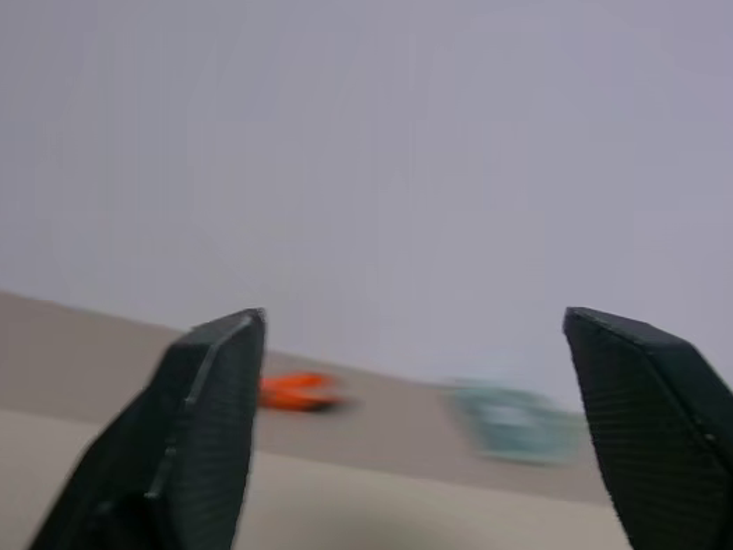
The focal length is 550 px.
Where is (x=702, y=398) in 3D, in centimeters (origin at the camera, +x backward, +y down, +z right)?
(-6.6, 1.5, 4.1)

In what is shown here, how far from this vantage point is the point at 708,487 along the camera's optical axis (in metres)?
0.061

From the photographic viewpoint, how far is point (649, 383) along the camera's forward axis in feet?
0.237

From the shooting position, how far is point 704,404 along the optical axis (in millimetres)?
66

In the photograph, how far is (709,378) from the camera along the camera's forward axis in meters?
0.069

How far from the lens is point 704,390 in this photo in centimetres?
6.8

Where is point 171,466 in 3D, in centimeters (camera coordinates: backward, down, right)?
(-6.0, 2.1, -2.1)

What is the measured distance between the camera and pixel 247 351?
0.092 meters

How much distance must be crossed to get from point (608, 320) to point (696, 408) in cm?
2.6

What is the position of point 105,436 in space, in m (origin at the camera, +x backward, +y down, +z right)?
(-0.064, 0.019, -0.031)

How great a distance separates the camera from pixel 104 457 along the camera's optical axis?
6.2cm

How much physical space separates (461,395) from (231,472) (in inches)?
26.16

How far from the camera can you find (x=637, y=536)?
0.250ft

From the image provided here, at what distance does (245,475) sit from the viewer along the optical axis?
0.285 ft
